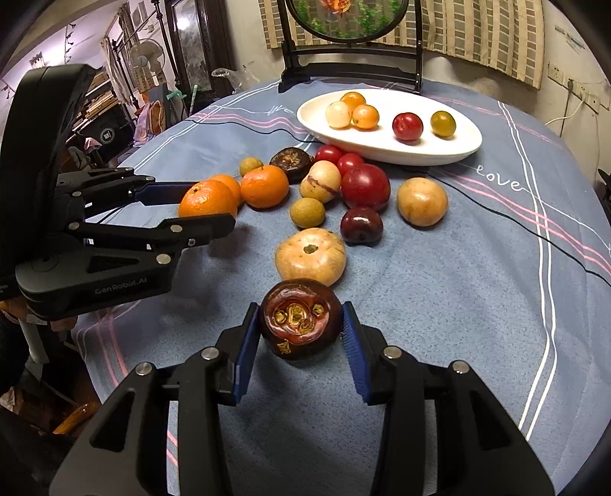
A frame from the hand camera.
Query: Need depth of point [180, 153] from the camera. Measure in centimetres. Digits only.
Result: 34.1
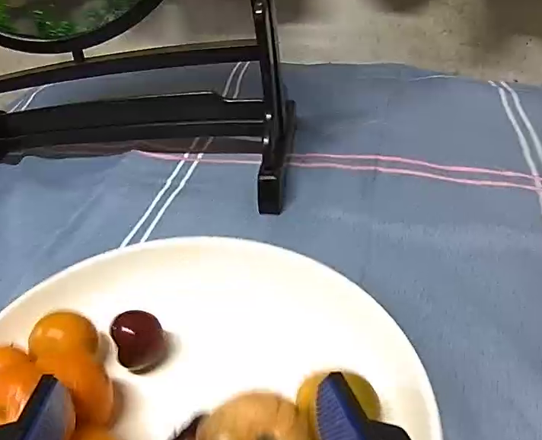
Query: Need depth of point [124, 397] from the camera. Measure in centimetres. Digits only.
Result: 22.5
